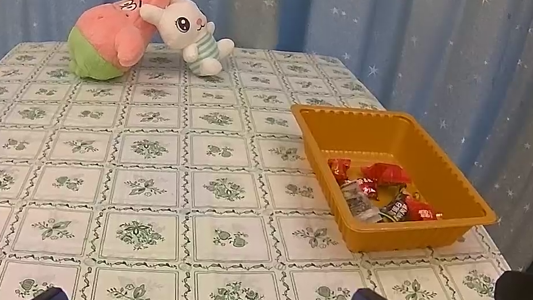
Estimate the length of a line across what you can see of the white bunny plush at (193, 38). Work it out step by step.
Real size ≈ 15.5 cm
Endpoints: (163, 8), (222, 66)
Apparent size = √((222 − 163)² + (66 − 8)²) = 83 px
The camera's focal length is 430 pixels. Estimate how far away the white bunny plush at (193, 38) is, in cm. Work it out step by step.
Depth = focal length × real size ÷ apparent size = 430 × 15.5 ÷ 83 = 80.3 cm
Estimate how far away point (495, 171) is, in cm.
117.7
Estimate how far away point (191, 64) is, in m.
0.797
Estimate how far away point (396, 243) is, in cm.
45.4
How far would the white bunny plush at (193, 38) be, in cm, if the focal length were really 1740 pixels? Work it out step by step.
Depth = focal length × real size ÷ apparent size = 1740 × 15.5 ÷ 83 = 324.9 cm
